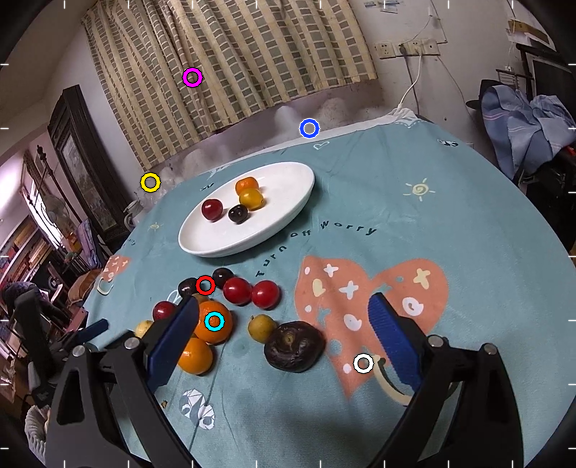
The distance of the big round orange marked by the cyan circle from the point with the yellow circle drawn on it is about 1.370 m.
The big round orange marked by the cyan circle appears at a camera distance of 0.196 m.
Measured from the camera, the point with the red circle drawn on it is 0.289 m away.
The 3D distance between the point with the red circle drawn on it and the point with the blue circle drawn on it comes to 0.993 m.
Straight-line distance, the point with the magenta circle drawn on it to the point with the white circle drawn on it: 1.151 m.
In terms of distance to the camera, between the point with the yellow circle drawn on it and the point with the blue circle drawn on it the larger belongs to the point with the yellow circle drawn on it.
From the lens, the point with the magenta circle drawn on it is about 0.770 m away.
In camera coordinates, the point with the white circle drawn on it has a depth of 0.132 m.
